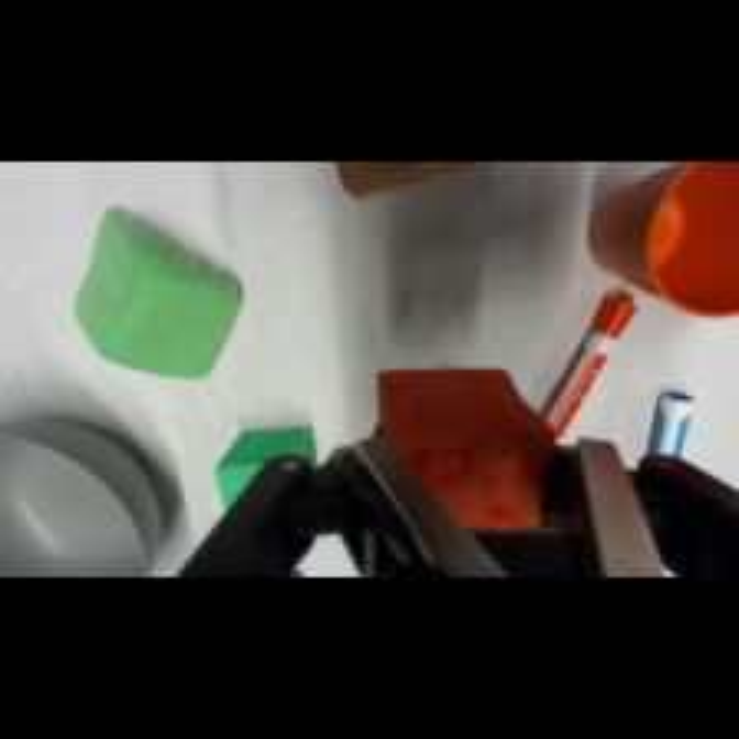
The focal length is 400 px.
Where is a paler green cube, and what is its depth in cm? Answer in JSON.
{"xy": [156, 315], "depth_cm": 24.3}
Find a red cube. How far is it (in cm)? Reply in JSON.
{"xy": [463, 443], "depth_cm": 12.0}
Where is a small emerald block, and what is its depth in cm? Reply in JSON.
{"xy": [265, 447], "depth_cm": 28.7}
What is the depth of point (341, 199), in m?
0.257
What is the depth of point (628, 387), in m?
0.289
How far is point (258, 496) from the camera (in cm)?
9.5
